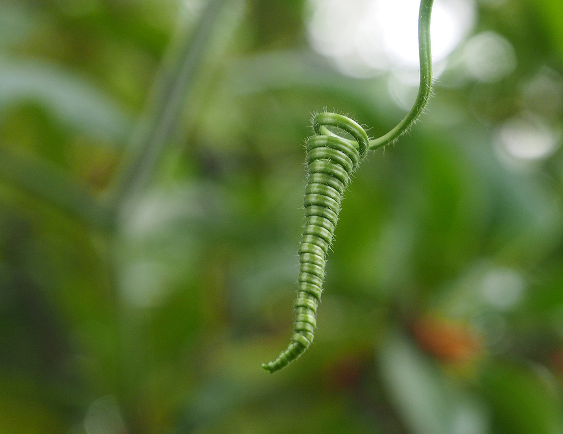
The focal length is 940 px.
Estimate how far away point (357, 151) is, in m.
0.118
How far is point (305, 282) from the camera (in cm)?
10.5
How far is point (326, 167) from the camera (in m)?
0.112
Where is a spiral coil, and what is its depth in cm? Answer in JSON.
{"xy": [320, 220], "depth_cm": 10.9}
